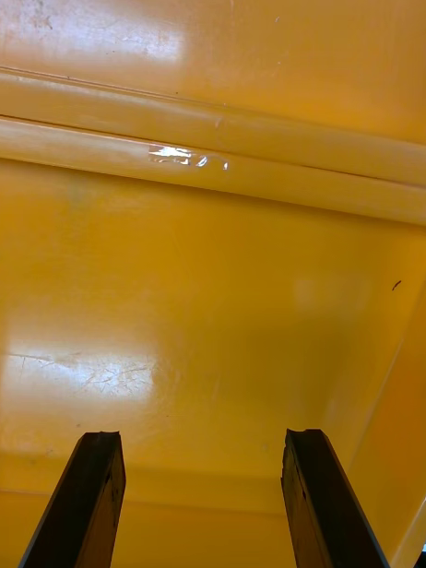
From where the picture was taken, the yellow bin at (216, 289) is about 23.1 cm away.
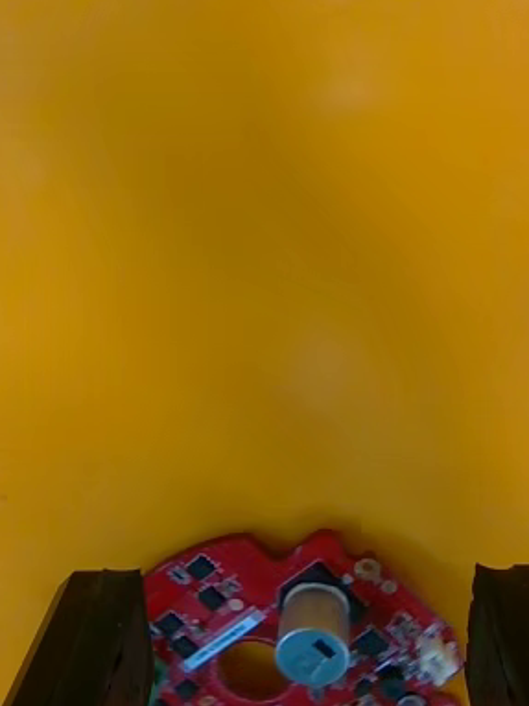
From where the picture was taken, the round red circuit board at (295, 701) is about 19.4 cm away.
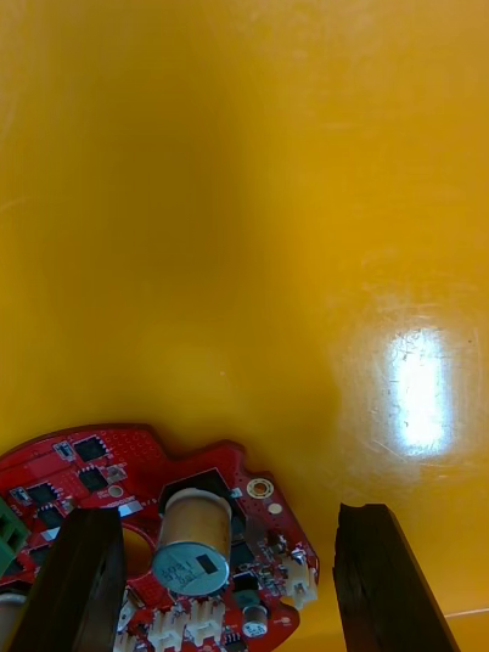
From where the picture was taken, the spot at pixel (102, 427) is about 10.5 cm away.
